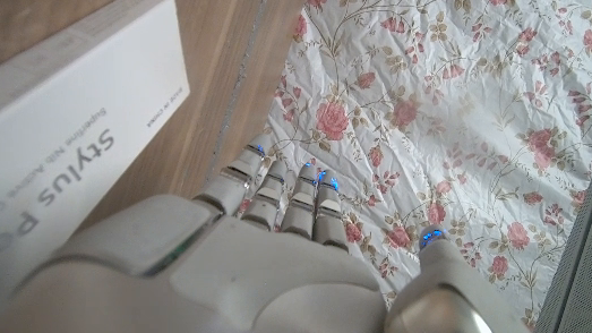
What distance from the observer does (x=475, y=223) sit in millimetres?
571

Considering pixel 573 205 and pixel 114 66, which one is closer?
pixel 114 66

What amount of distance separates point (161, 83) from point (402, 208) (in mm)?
552

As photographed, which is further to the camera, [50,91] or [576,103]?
[576,103]

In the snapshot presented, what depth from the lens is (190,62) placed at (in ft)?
0.675

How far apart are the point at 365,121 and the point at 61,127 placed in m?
0.542

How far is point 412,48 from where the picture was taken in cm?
55.6

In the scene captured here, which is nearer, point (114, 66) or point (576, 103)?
point (114, 66)

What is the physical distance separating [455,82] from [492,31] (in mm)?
133

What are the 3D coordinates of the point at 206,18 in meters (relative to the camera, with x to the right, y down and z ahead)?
(-0.067, -0.105, 0.208)

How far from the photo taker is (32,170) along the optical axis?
10.0cm

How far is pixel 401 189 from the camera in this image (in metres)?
0.573

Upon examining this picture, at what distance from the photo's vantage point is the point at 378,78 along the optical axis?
56.9cm

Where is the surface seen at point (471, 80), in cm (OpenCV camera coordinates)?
(41.5, -18.7, 55.7)

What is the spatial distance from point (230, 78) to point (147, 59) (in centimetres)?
16.3

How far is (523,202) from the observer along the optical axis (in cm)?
57.1

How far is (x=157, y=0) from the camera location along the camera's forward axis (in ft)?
0.441

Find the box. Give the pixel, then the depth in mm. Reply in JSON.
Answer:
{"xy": [56, 142], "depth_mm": 105}
